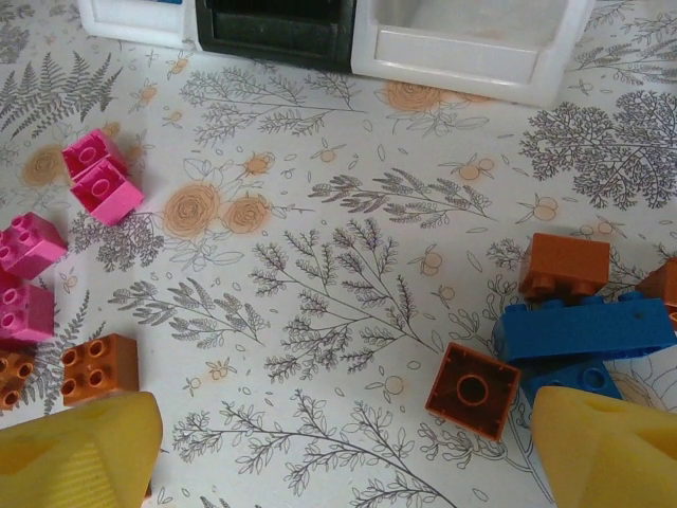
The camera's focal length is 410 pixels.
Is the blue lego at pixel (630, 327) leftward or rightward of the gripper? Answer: Right.
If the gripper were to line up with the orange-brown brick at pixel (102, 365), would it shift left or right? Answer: Left.
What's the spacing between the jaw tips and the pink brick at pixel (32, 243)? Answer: 26.8 centimeters.
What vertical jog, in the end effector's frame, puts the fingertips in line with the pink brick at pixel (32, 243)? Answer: Down: 3.4 centimeters.
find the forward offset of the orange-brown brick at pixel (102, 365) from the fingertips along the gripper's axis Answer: 10.5 centimeters.
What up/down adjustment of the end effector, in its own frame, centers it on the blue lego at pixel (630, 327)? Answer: Down: 2.5 centimeters.
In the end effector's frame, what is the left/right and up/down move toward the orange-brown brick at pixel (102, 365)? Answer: Left: 12.9 centimeters and down: 7.6 centimeters.
